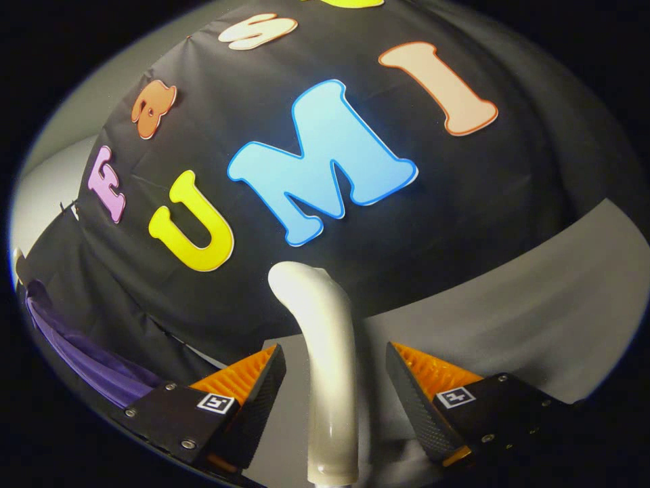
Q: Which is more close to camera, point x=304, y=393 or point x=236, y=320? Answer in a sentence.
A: That's point x=304, y=393.
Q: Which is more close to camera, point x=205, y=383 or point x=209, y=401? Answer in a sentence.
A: That's point x=209, y=401.
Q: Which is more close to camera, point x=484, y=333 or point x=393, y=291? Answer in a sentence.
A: That's point x=484, y=333.
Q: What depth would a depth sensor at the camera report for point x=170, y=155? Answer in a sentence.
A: The depth is 46.6cm.
